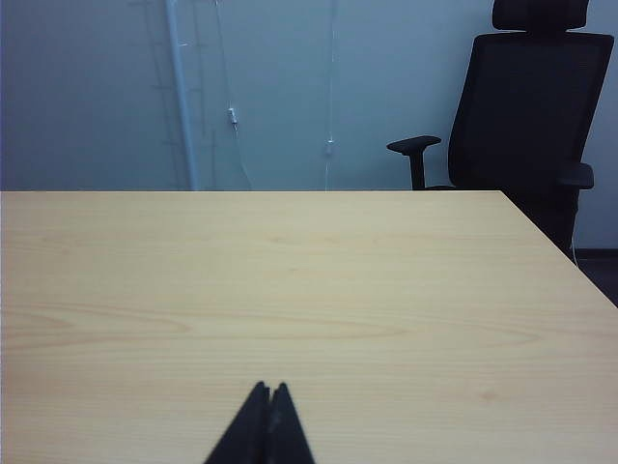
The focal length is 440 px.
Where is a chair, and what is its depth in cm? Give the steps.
Position in the image: (526, 107)
Edge pixels: (458, 110), (588, 128)
Apparent size = sqrt((588 - 458)^2 + (128 - 110)^2) = 131 px
True size: about 43.4 cm
Depth = focal length * true size / apparent size = 440 * 43.4 / 131 = 145.8 cm
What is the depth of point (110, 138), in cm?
188.3
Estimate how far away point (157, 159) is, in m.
1.915
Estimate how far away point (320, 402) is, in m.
0.317
